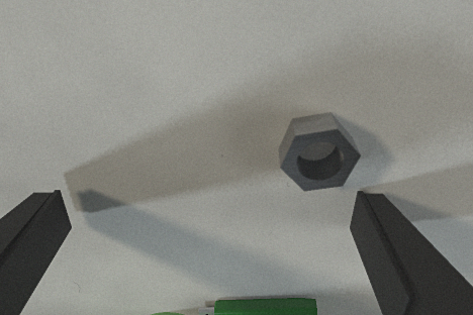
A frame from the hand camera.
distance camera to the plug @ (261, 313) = 0.136 meters
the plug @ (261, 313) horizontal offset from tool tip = 0.018 meters right
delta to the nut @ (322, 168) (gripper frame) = 0.035 meters right, then 0.019 meters up, then 0.004 meters back
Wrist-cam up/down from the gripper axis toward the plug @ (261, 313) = down
